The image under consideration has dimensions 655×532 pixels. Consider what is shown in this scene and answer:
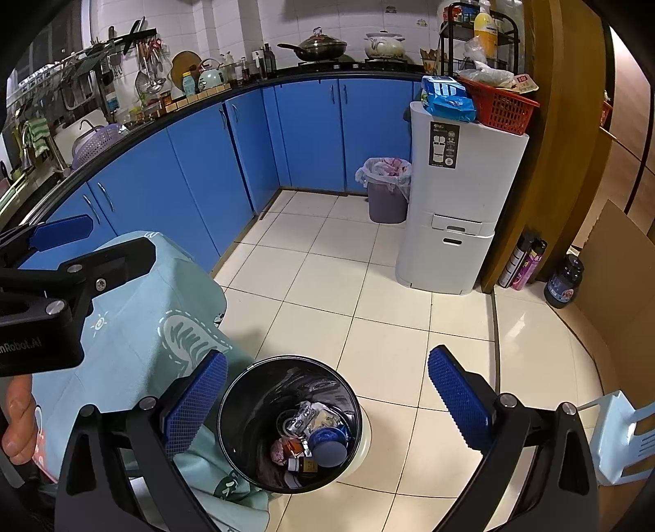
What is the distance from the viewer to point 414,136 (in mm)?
609

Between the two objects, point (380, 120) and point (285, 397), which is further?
point (380, 120)

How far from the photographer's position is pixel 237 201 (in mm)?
1214

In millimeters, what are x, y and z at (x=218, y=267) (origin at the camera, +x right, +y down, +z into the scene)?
(-546, -52, 1175)

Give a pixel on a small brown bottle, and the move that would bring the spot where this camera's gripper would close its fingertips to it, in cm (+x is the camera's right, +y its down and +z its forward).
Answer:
[305, 465], offset (-4.7, 35.0, 28.2)

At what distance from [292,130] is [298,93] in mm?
239

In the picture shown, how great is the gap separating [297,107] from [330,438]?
4.784 ft

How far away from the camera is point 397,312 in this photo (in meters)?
0.946

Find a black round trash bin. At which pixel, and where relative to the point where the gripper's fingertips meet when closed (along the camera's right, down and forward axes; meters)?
(254, 393), offset (-0.134, 0.174, 0.279)

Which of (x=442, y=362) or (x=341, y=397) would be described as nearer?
(x=442, y=362)

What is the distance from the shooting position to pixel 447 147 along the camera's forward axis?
554 mm

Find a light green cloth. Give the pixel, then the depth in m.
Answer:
(156, 311), 0.282 m

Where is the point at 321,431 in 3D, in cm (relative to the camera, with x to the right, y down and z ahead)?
(-1.2, 31.7, 45.0)

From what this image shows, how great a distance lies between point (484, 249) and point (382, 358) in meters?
0.536

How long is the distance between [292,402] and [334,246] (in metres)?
0.844

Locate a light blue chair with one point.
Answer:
(622, 434)

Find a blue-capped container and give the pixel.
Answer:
(328, 446)

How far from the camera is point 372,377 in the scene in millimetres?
785

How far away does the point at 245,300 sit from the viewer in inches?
41.14

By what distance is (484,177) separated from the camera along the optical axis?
583 millimetres

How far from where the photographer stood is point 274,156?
56.66 inches

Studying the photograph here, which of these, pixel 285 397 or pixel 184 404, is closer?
pixel 184 404
